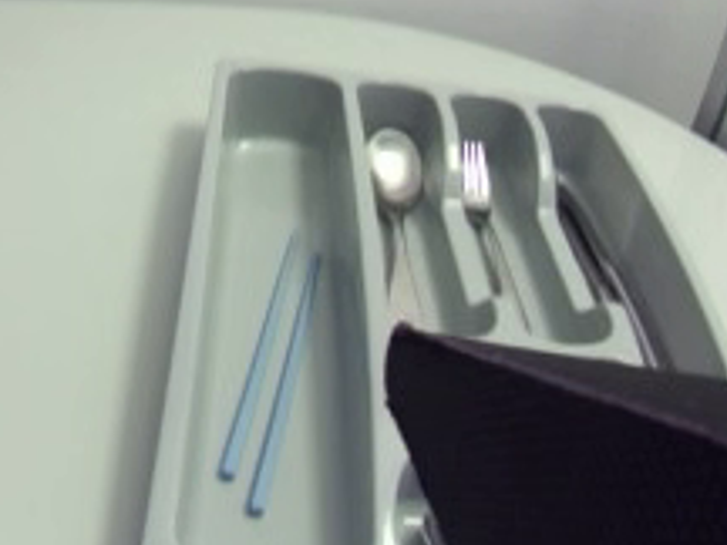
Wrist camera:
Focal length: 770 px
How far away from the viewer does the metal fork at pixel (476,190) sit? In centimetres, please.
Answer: 50.0 centimetres or so.
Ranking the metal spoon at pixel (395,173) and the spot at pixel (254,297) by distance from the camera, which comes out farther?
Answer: the metal spoon at pixel (395,173)
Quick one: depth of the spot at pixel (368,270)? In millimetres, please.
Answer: The camera is 368 millimetres from the spot at pixel (368,270).
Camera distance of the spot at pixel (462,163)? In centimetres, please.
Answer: Around 51.3 centimetres.
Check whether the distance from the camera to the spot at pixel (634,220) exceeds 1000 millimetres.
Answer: Nope
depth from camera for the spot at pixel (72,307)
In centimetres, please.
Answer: I'd estimate 37.4 centimetres.
